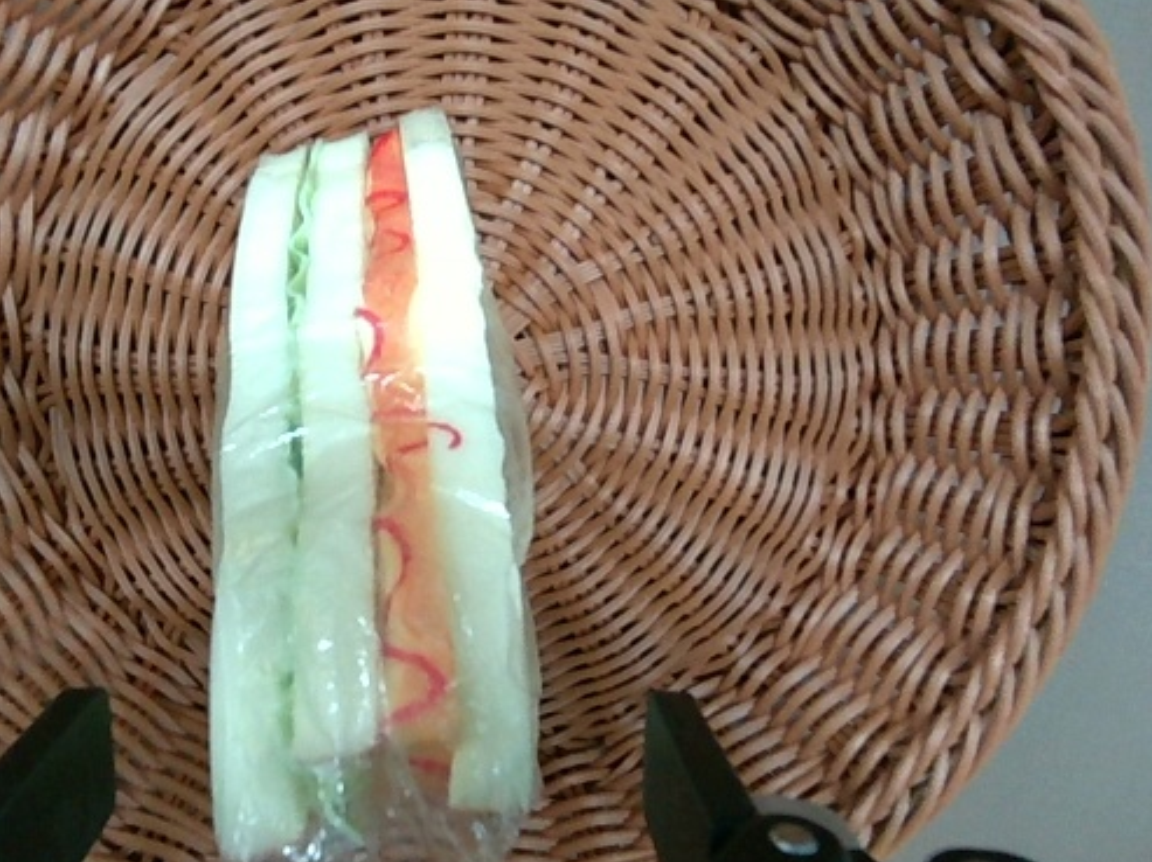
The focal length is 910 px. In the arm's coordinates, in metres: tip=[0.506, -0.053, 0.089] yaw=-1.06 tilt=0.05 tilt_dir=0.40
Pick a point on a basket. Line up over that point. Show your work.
Basket: at (821, 311)
Where the gripper would land: (385, 706)
Offset right in the picture ≈ 0.107 m
Offset up in the picture ≈ 0.068 m
Picture right, in the arm's axes = (cos(yaw), sin(yaw)) = (cos(-1.06), sin(-1.06)) = (0.489, -0.872)
Picture up, in the arm's axes = (-sin(yaw), cos(yaw)) = (0.872, 0.489)
Move = offset right × picture right + offset up × picture up = 0.107 × (0.489, -0.872) + 0.068 × (0.872, 0.489) = (0.112, -0.060) m
New position = tip + move = (0.506, -0.053) + (0.112, -0.060) = (0.618, -0.113) m
Distance to move = √(0.112² + (-0.060)²) = 0.127 m
Already lined up (within 0.02 m)? 0.127 ≥ 0.02, so no
